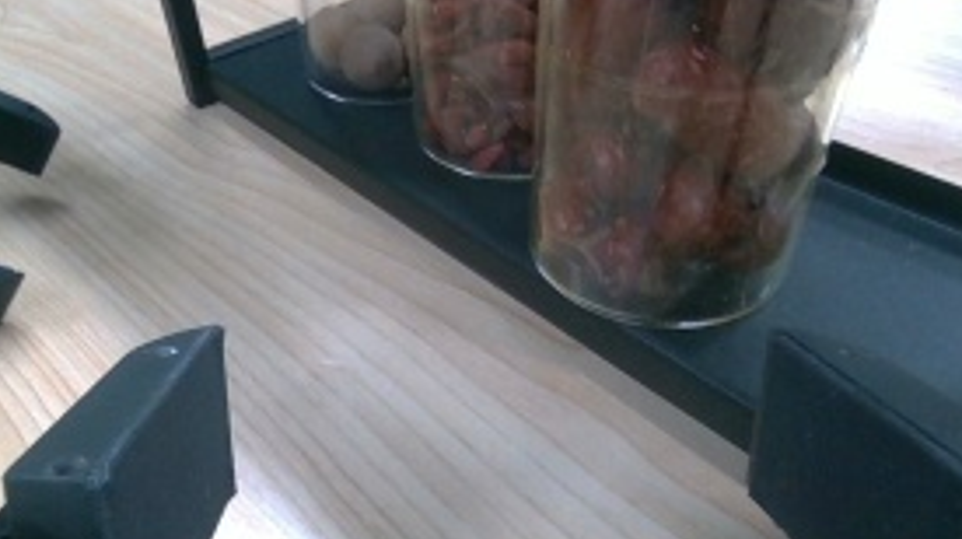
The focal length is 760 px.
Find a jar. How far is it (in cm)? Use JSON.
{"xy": [711, 1], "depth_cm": 12.9}
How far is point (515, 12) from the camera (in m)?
0.197
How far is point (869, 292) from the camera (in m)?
0.186
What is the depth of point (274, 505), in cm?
17.1
